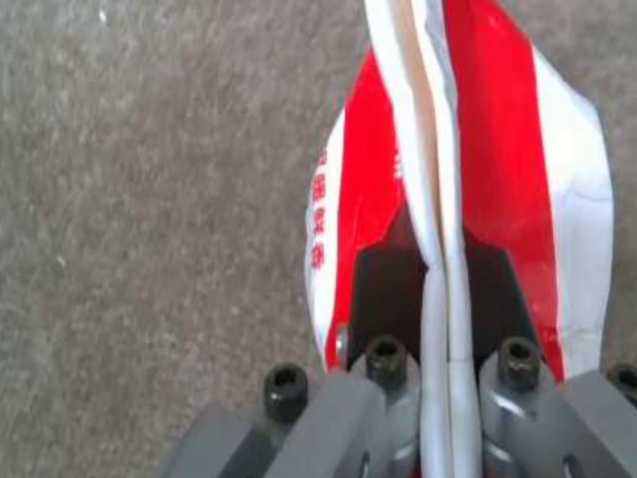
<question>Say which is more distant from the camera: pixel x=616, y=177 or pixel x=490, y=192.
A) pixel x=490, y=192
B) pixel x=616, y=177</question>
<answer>B)</answer>
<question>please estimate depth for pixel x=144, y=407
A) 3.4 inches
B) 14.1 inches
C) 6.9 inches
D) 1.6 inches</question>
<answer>C)</answer>
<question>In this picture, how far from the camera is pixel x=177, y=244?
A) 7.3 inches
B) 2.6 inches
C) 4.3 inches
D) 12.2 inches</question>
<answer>A)</answer>
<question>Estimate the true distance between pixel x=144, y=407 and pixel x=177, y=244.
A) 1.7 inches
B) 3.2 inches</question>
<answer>A)</answer>
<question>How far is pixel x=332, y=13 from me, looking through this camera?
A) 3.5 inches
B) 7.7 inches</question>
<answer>B)</answer>
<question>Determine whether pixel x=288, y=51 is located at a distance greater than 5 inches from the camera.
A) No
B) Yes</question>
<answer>B)</answer>
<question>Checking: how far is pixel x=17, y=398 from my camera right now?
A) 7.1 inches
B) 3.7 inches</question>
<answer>A)</answer>
